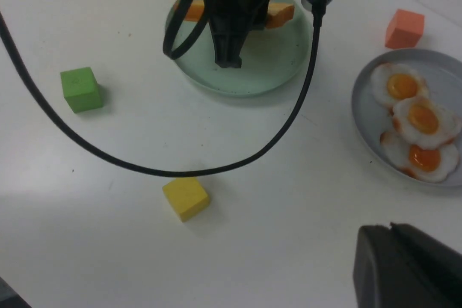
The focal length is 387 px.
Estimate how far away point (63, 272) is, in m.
0.392
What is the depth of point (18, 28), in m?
0.502
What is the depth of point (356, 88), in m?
0.481
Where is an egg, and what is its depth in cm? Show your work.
Position in the image: (421, 119)
Edge pixels: (392, 108), (454, 138)
Span in the image = √((454 - 392)² + (138 - 108)²) = 69 px
True span ≈ 8.0 cm
Depth = focal length · true span / span in the image = 387 · 8.0 / 69 = 44.9 cm
